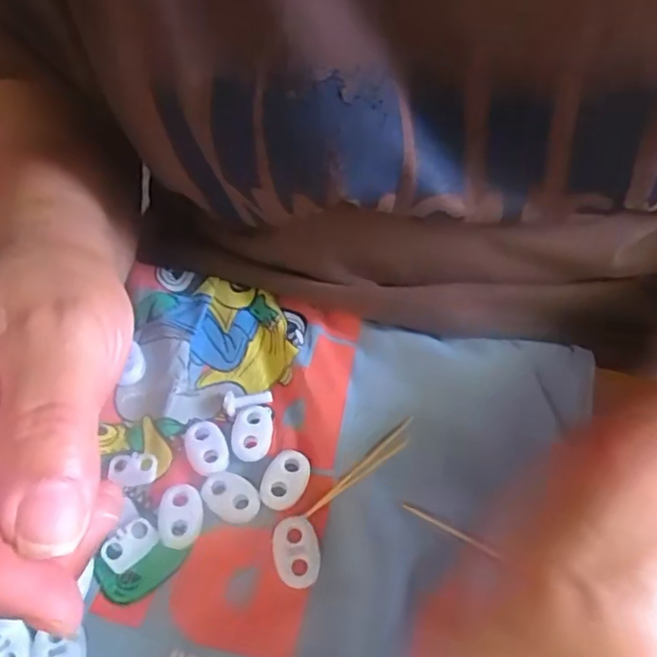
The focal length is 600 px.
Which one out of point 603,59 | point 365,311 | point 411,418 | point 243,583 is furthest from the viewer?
point 365,311

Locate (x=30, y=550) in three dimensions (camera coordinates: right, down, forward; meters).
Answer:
(-0.065, 0.048, 0.130)

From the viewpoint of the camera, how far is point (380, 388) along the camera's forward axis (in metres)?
0.241

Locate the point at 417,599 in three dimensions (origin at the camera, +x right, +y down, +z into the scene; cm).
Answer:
(2.8, 8.6, 18.9)

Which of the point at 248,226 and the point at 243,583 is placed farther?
the point at 248,226

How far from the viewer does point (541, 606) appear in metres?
0.123

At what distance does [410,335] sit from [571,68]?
0.115m

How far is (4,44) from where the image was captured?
0.860ft

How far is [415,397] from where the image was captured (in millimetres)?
237

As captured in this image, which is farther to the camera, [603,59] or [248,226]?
[248,226]

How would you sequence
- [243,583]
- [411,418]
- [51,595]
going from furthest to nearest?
[411,418], [243,583], [51,595]

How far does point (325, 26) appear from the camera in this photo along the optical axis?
7.33 inches

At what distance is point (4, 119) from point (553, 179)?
0.241m

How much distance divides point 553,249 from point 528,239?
1.1 centimetres

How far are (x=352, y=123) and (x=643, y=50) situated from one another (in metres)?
0.087

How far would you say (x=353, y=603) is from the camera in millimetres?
192

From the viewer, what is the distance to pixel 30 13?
0.245 m

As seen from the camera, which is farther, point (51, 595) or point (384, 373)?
point (384, 373)

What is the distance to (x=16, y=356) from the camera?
0.481 feet

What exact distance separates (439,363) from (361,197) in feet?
0.253

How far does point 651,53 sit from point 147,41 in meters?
0.159

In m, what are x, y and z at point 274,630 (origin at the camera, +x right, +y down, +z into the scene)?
(-0.017, 0.096, 0.189)

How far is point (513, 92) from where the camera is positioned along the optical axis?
0.191 m
